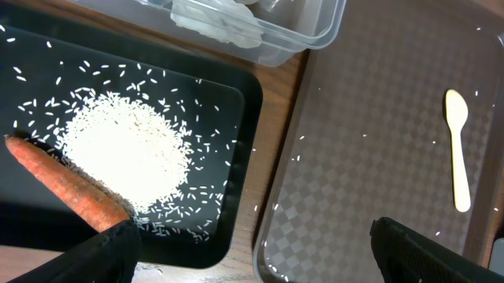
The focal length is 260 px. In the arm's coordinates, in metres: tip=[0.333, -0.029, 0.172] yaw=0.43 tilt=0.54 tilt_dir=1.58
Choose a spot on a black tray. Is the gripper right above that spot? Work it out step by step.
Black tray: at (237, 103)
Where the gripper would land: (213, 178)
Error right in the image ≈ 0.025 m
Error up in the image ≈ 0.081 m
Image right, in the arm's axes = (cos(yaw), sin(yaw)) = (cos(0.43), sin(0.43)) = (0.909, 0.417)
Image up, in the arm's axes = (-sin(yaw), cos(yaw)) = (-0.417, 0.909)
Move = error right × image right + error up × image up = 0.025 × (0.909, 0.417) + 0.081 × (-0.417, 0.909) = (-0.011, 0.084) m
Goal = tip + move = (0.333, -0.029) + (-0.011, 0.084) = (0.322, 0.055) m
Length of the move = √((-0.011)² + 0.084²) = 0.085 m
Lined up (within 0.02 m)? 0.085 ≥ 0.02, so no
